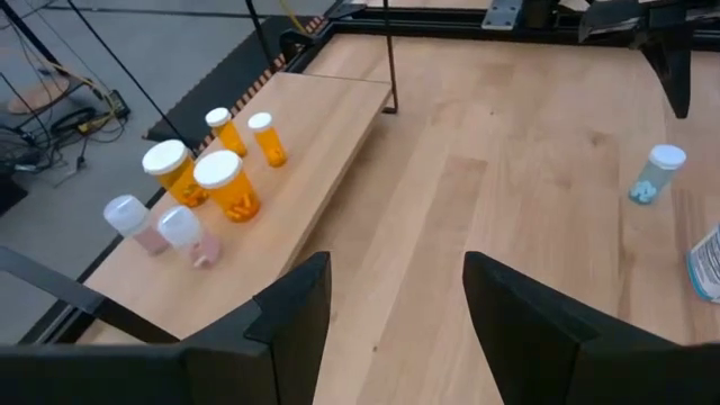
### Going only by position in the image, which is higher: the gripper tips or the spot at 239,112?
the spot at 239,112

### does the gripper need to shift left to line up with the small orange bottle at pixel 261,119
yes

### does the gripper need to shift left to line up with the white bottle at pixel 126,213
yes

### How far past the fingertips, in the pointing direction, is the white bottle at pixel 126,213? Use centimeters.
22.0 centimeters

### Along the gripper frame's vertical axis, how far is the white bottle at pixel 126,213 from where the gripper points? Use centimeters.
6.7 centimeters down

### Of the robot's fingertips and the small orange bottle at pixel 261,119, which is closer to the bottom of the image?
the robot's fingertips

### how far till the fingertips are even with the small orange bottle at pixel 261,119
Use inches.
11.9 inches

